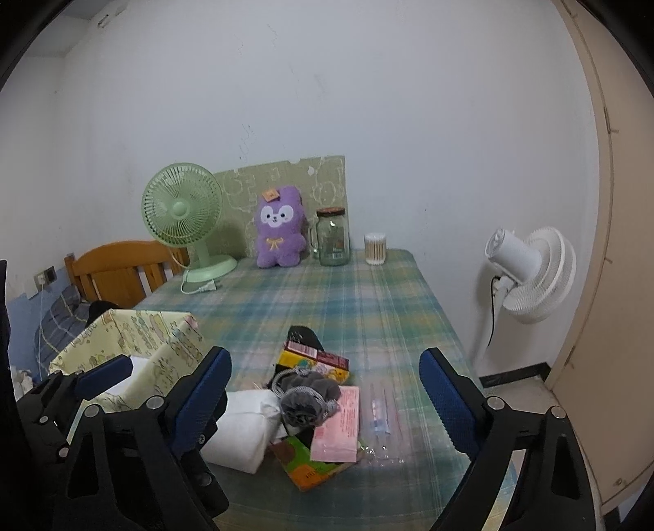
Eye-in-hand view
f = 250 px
what is distance of pixel (232, 282) to the camera
61.0 cm
what is distance of pixel (171, 189) to the camera
49.7 cm
what is distance of pixel (126, 339) to the camera
31.1 cm
what is distance of pixel (186, 253) to the camera
78.9 cm
what is distance of pixel (456, 433) to the camera
6.6 cm
